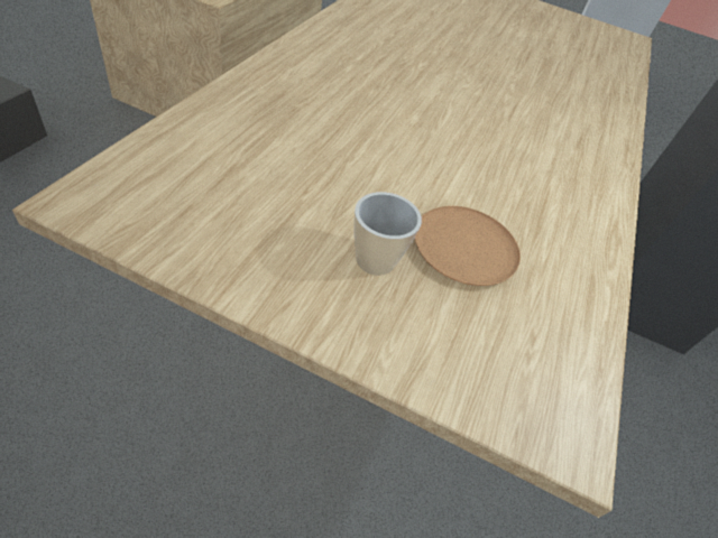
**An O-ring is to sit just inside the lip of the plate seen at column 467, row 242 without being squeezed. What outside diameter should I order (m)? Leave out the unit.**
0.159

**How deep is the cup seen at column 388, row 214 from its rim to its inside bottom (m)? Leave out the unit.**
0.085

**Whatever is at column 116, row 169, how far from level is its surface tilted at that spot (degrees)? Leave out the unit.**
0

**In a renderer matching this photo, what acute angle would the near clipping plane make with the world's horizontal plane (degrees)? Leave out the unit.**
42

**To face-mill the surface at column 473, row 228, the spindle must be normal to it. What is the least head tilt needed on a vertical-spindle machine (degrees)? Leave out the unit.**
1

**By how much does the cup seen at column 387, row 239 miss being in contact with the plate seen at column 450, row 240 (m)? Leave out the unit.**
0.031

